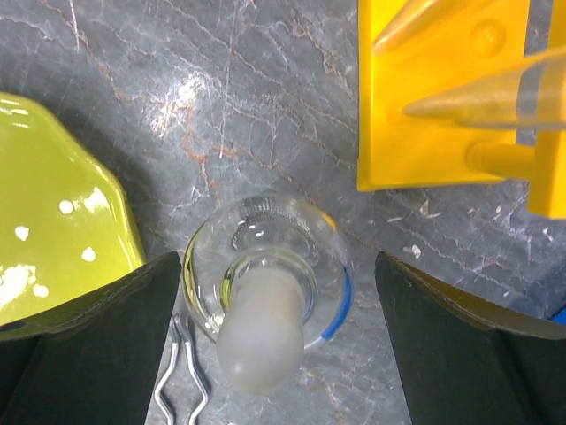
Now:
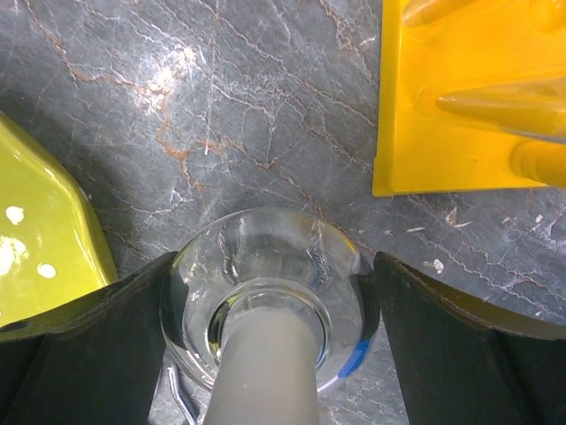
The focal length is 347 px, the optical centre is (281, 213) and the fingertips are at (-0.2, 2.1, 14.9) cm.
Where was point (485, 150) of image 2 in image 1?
[445, 150]
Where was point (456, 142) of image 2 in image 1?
[421, 144]
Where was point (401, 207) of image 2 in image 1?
[381, 200]
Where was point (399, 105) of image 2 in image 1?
[373, 115]
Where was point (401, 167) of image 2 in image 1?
[378, 165]
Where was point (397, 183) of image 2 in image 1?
[376, 178]
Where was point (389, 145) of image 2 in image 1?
[368, 147]
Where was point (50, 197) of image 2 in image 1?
[96, 191]
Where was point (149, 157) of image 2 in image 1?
[175, 160]
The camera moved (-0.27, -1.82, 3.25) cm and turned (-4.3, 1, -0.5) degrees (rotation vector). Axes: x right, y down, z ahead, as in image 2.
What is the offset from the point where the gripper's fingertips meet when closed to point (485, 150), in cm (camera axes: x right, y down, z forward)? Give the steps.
In image 1: (445, 150)
Lens distortion: small
Without the rotation = (445, 150) rotated by (4.3, -1, 0.5) degrees = (441, 125)
Parallax in x = 441 − 485 = -44 px
Pixels from centre = 441 − 281 = 160 px
Depth = (focal length × move right − pixels from centre × move ahead) ÷ parallax = (347 × (-0.27) − 160 × 3.25) ÷ (-44) = (-93.69 − 520) ÷ (-44) = -613.69 ÷ (-44) = 13.9 cm
Right of the camera ≈ 8.3 cm
Down from the camera ≈ -2.6 cm
Offset = (right, down, depth) − fingertips = (8.3, -2.6, 13.9) − (-0.2, 2.1, 14.9) = (8.5, -4.7, -1.0) cm
Would closing now pinch that exact spot? no
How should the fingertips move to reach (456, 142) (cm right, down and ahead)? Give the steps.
In image 1: (421, 144)
Lens distortion: small
Without the rotation = (421, 144) rotated by (4.3, -1, 0.5) degrees = (417, 118)
Parallax in x = 417 − 456 = -39 px
Pixels from centre = 417 − 281 = 136 px
Depth = (focal length × move right − pixels from centre × move ahead) ÷ parallax = (347 × (-0.27) − 136 × 3.25) ÷ (-39) = (-93.69 − 442) ÷ (-39) = -535.69 ÷ (-39) = 13.7 cm
Right of the camera = (x − centre x) × depth ÷ focal length = (456 − 281) × 13.7 ÷ 347 = 6.9 cm
Down from the camera = (y − centre y) × depth ÷ focal length = (142 − 213) × 13.7 ÷ 347 = -2.8 cm
Offset = (right, down, depth) − fingertips = (6.9, -2.8, 13.7) − (-0.2, 2.1, 14.9) = (7.1, -4.9, -1.2) cm
Would closing now pinch that exact spot? no
